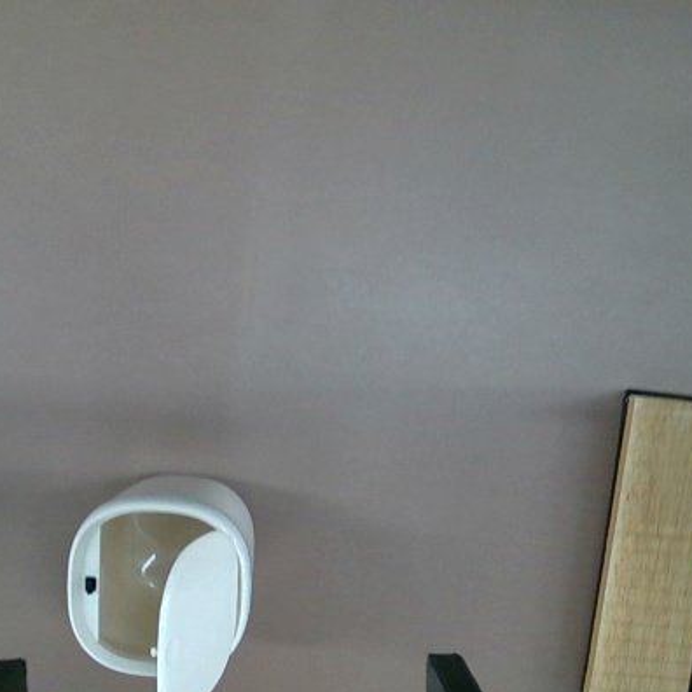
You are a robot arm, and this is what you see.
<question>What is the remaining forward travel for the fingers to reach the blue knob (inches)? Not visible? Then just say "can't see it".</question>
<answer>can't see it</answer>
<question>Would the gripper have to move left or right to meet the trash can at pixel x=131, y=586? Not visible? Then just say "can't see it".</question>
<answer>left</answer>
